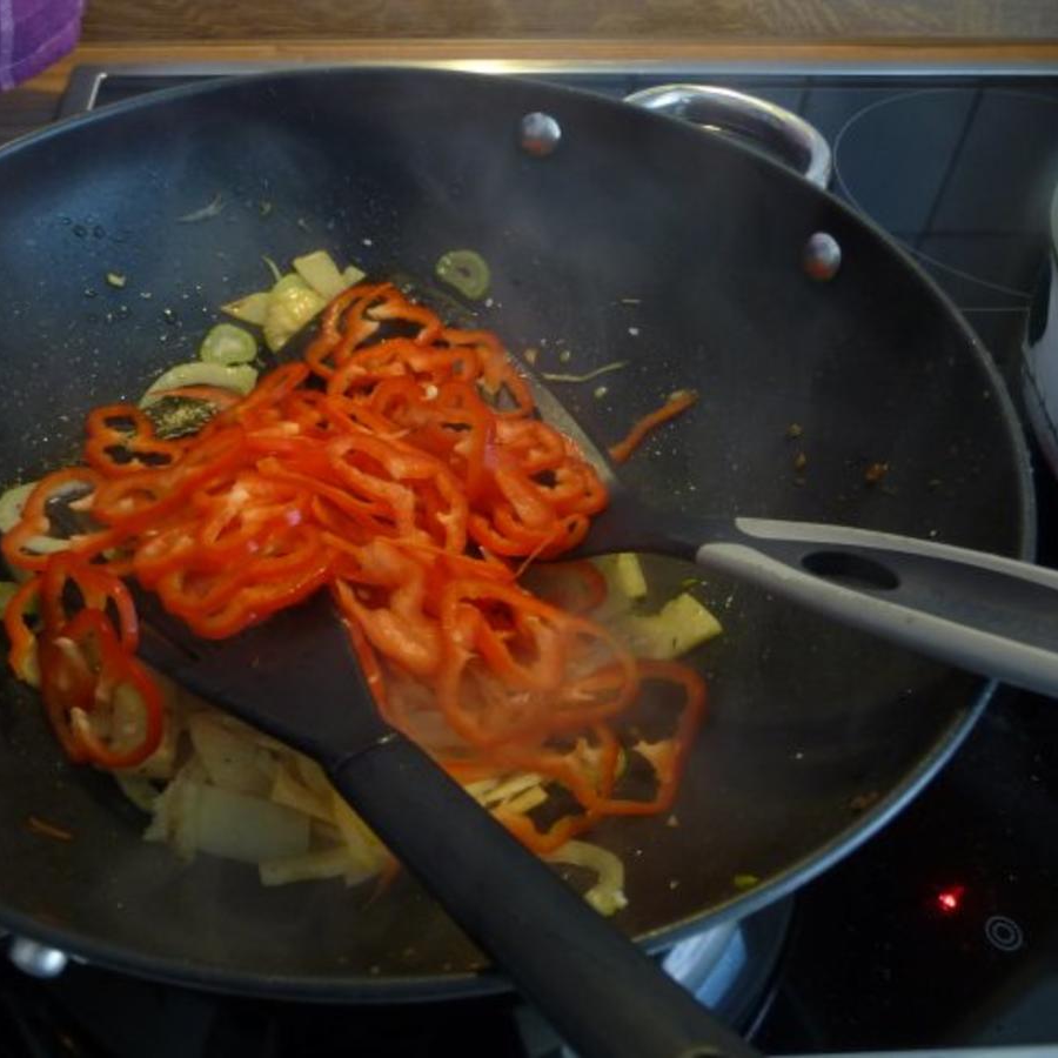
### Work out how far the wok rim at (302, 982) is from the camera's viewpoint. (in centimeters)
I'd say 40.4 centimeters.

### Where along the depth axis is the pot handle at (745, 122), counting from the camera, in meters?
Looks like 0.644 meters.

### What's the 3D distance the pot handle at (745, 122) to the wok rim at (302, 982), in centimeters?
Around 36.8 centimeters, point to point.

